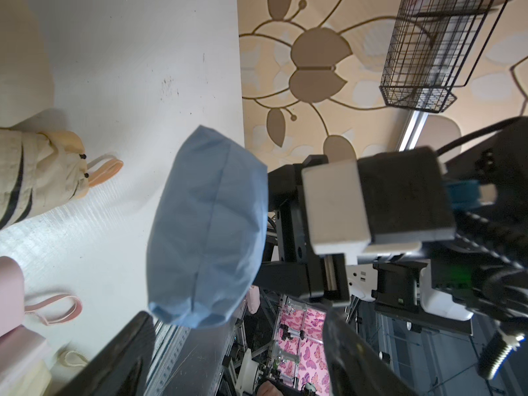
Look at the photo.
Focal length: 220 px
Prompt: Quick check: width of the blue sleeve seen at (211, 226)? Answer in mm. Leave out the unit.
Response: 46

